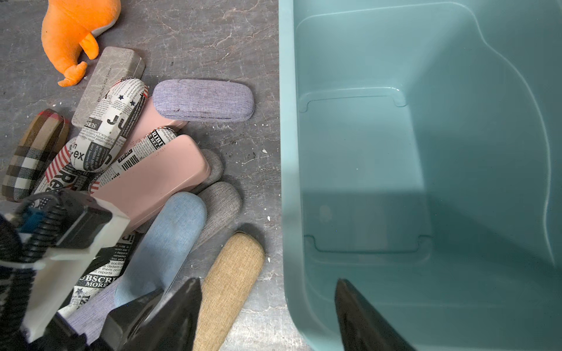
Say someone nudges the teal tub @ (422, 90) straight away from the middle of the picture. Would it slide left or right?
right
If a spotlight crossed the photo starting at the right edge, would it light the pink case @ (174, 168) before or after lighting the centre?
after
